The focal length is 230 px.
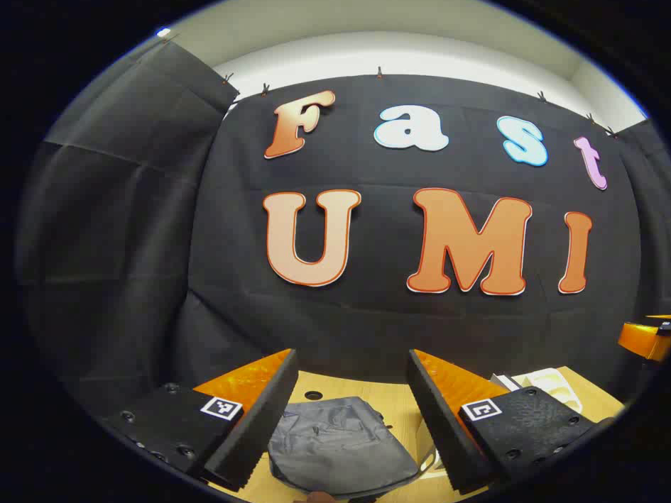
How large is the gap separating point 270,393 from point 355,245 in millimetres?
527

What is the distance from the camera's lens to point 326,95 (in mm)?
614

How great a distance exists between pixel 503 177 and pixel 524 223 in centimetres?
15.8

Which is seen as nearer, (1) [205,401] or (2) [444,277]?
(1) [205,401]

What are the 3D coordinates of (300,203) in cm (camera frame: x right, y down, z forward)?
(-10.0, -15.3, 62.8)

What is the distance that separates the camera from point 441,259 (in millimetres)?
542

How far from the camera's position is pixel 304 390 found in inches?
22.46

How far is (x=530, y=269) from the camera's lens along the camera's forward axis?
1.512 feet

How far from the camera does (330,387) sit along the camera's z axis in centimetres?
59.2

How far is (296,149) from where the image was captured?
0.637m

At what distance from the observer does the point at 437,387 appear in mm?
86

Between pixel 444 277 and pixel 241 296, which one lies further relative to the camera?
pixel 241 296

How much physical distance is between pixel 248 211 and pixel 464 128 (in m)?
0.730

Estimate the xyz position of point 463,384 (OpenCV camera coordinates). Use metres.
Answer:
(0.064, 0.078, 0.083)

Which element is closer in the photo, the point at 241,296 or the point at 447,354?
the point at 447,354

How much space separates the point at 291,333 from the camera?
67.3cm

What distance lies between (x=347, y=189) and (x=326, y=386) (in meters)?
0.675

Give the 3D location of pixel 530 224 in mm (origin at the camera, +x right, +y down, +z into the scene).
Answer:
(534, -89, 454)

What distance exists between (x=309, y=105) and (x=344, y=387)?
3.511 ft

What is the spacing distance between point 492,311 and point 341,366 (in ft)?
1.642

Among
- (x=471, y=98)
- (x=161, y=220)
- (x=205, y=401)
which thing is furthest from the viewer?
(x=161, y=220)

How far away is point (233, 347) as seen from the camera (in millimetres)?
734

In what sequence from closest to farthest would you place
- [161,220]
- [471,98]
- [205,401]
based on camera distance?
[205,401] < [471,98] < [161,220]
